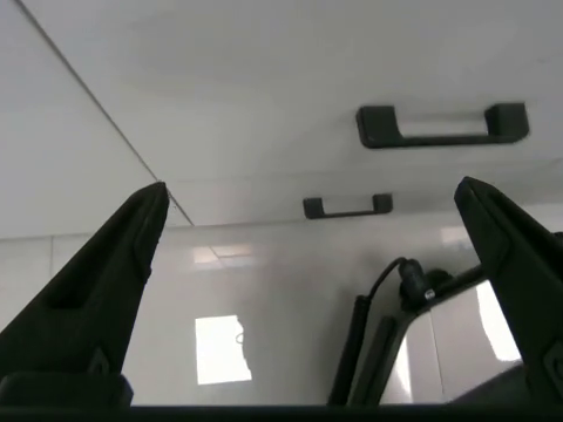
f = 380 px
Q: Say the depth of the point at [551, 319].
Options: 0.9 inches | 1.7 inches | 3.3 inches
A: 3.3 inches
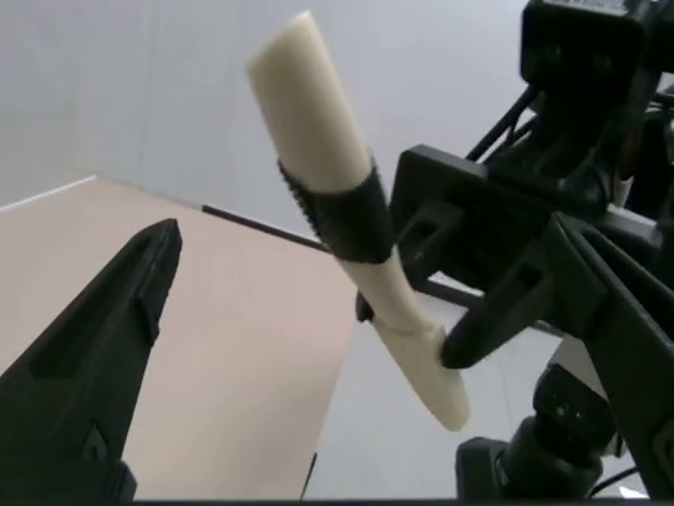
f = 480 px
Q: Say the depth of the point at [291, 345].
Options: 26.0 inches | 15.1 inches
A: 26.0 inches
